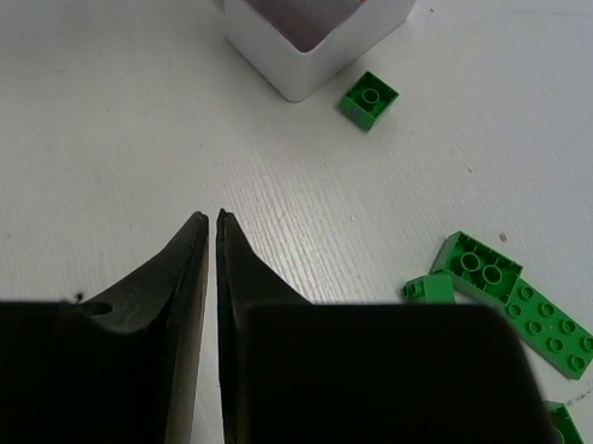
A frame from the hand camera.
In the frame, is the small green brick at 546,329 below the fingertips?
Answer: yes
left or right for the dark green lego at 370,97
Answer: right
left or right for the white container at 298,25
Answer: right
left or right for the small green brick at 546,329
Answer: right
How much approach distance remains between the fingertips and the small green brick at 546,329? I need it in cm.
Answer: approx. 3.6 cm
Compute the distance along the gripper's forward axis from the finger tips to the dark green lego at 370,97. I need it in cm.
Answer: approx. 20.2 cm
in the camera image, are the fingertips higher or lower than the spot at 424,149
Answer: lower
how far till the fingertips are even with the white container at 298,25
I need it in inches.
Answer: approx. 10.2 in
